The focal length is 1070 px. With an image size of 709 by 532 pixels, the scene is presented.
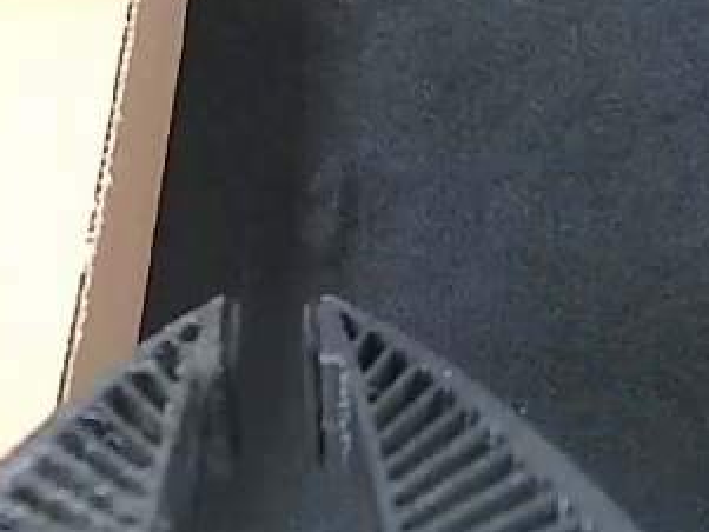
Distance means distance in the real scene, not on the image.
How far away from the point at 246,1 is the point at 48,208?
0.208ft

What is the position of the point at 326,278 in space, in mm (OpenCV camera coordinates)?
(-6, 3, 209)

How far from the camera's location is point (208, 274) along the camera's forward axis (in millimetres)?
210

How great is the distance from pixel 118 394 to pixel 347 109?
0.395 feet

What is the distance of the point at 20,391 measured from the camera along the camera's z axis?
0.20 m

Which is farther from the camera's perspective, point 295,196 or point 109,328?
point 295,196

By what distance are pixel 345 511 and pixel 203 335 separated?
80 mm

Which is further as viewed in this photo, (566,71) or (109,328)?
(566,71)

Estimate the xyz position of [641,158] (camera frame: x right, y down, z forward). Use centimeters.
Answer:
(5.9, -2.2, 21.8)

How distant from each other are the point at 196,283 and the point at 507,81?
7.8 centimetres

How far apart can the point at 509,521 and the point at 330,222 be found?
0.12 m

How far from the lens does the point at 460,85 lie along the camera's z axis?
0.736ft

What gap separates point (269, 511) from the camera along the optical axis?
19.4 cm

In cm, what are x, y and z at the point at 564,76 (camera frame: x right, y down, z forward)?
(4.4, -4.0, 22.5)

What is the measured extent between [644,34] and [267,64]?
81mm

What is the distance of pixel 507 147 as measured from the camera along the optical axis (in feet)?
0.72

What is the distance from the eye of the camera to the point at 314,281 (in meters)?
0.21

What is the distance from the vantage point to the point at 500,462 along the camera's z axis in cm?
10.4

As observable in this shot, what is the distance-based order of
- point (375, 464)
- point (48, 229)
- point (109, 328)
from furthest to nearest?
point (48, 229)
point (109, 328)
point (375, 464)

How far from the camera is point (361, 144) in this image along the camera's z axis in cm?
22.0

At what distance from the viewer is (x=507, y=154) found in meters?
0.22

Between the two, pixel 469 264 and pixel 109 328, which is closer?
pixel 109 328

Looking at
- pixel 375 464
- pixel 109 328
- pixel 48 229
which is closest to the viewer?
pixel 375 464
